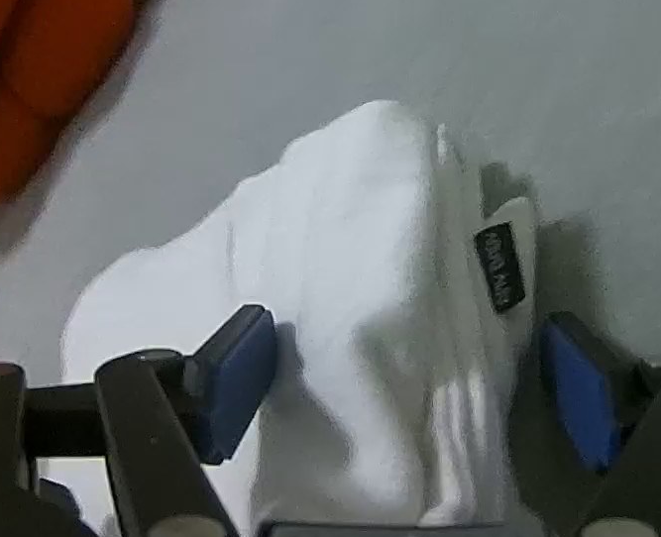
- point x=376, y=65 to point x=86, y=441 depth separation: 7.3in.
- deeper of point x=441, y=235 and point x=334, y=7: Point x=334, y=7.
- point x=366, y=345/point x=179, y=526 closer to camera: Point x=179, y=526.
